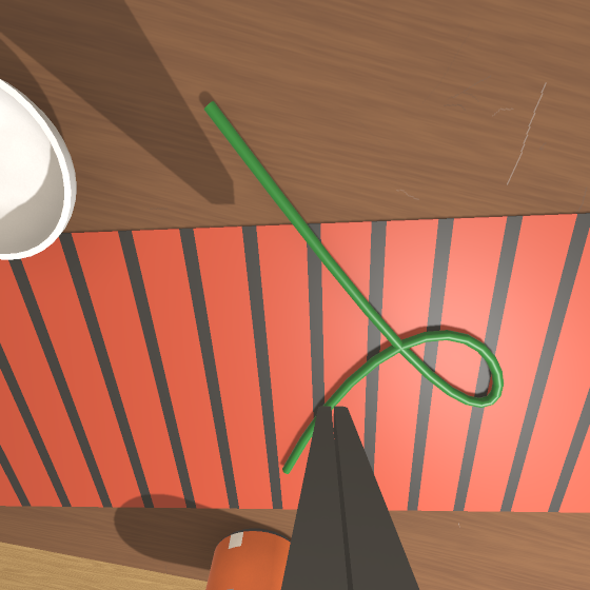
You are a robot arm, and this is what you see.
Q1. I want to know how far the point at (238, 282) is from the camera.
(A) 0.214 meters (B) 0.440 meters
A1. A

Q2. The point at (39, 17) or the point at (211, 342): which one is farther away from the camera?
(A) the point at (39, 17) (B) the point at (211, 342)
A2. B

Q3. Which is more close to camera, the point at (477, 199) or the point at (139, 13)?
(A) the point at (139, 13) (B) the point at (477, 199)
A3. A

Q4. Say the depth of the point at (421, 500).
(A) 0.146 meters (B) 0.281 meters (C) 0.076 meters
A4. B

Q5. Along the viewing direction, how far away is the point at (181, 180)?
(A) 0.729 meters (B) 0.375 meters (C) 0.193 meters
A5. C

